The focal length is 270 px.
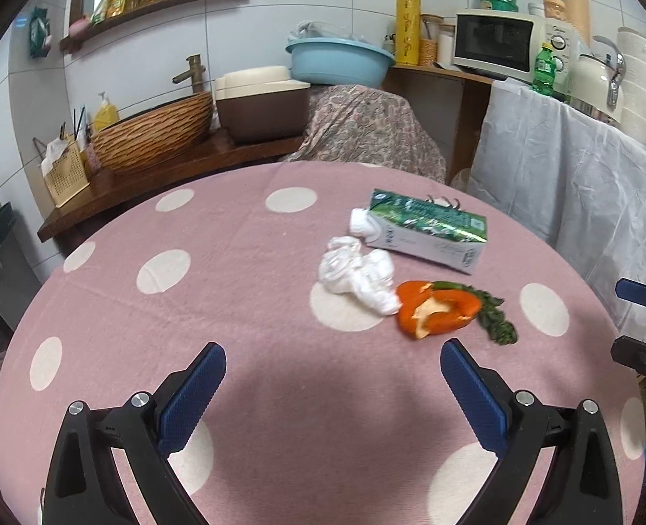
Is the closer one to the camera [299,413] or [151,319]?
[299,413]

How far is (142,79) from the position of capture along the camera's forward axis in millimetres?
634

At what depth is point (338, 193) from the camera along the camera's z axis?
367 mm

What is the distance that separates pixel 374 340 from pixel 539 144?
0.650 m

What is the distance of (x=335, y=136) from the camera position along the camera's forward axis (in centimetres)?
63.7

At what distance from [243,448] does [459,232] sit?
0.236 metres

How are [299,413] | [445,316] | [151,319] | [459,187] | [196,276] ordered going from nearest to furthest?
[299,413], [445,316], [151,319], [196,276], [459,187]

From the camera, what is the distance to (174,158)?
57.2cm

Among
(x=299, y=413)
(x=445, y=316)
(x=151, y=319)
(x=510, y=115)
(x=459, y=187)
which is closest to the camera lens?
(x=299, y=413)

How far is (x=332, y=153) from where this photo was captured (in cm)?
66.0

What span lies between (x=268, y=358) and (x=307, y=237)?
0.145m

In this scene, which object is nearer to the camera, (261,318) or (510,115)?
(261,318)

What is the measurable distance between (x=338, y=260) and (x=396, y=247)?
0.080 metres

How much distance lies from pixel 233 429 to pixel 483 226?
0.262m

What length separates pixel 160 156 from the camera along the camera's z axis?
537 mm

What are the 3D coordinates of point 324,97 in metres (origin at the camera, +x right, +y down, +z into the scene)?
(-0.001, -0.450, 0.636)

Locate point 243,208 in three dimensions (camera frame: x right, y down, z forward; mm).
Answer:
(-106, -71, 342)

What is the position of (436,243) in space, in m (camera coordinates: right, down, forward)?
(0.103, -0.017, 0.230)

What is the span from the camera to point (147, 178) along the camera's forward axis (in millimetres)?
505

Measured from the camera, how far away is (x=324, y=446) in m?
0.135

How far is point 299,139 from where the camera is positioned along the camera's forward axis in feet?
2.000

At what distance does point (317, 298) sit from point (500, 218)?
0.959 feet

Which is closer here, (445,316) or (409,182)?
(445,316)
